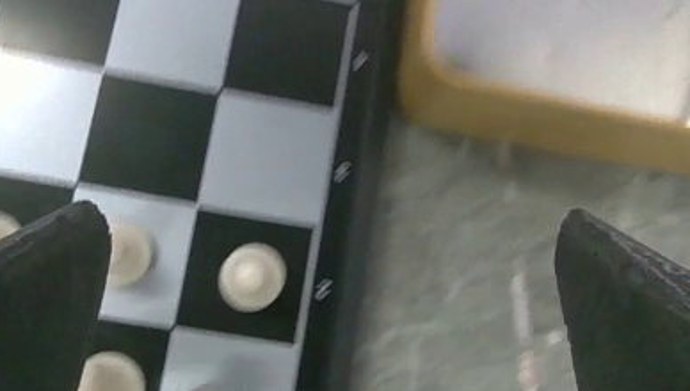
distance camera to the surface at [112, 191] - 0.20 meters
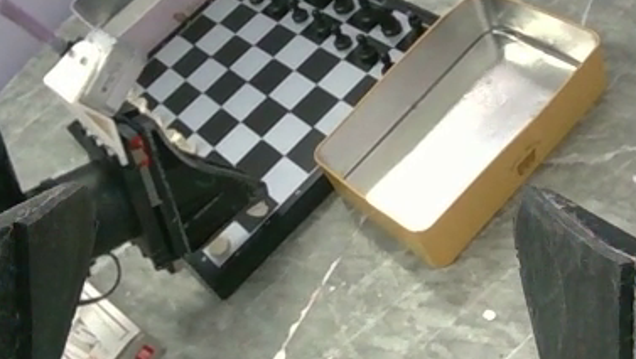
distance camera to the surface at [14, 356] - 0.12 meters
